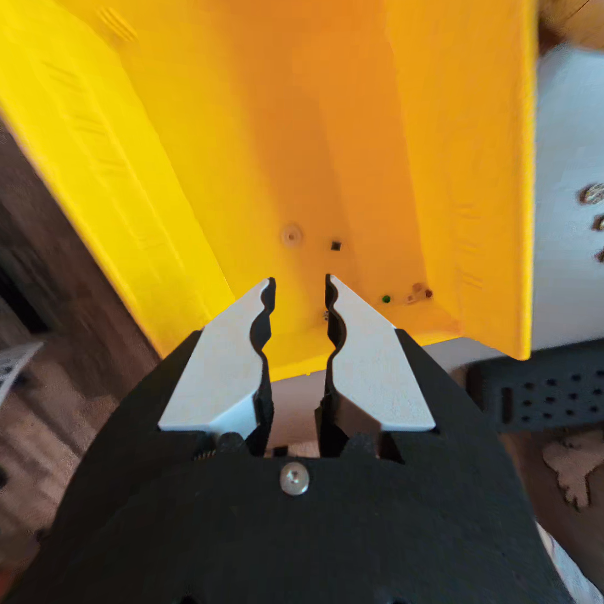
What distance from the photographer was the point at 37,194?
0.911 meters

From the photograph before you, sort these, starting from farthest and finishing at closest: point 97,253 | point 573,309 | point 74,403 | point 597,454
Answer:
point 74,403
point 597,454
point 573,309
point 97,253

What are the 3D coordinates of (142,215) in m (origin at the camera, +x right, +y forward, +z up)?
(-0.105, 0.166, 0.057)

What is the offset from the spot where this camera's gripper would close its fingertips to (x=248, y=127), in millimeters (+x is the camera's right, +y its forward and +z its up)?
(-41, 42, 119)

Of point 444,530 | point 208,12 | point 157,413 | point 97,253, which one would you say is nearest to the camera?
point 444,530

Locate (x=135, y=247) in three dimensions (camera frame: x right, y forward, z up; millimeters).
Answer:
(-102, 156, 34)

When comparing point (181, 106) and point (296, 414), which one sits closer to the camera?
point (181, 106)

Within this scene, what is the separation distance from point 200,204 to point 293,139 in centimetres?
9.3

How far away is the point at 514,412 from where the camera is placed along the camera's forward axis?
274 mm

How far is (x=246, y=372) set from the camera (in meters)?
0.078

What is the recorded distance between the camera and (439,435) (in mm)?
61

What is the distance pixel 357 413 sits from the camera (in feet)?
0.218

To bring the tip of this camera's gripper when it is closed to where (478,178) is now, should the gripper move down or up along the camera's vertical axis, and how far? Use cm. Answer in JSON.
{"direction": "up", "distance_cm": 5.3}

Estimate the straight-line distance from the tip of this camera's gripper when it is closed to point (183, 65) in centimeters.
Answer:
17.8

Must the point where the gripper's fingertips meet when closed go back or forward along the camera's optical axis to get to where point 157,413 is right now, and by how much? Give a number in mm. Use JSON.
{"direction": "back", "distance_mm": 86}

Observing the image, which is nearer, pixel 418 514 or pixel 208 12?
pixel 418 514

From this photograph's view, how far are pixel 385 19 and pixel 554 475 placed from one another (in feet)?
1.633

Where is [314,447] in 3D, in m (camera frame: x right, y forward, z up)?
(0.017, 0.353, -0.202)

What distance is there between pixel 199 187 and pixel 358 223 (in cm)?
13.7

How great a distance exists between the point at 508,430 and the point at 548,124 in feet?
0.974

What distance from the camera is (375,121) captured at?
7.44 inches

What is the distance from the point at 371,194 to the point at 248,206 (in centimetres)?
10.4

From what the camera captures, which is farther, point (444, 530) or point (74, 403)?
point (74, 403)

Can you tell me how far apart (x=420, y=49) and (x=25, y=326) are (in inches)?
63.26

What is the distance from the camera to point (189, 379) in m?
0.075

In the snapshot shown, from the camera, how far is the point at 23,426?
4.622ft

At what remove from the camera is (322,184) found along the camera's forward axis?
208 mm
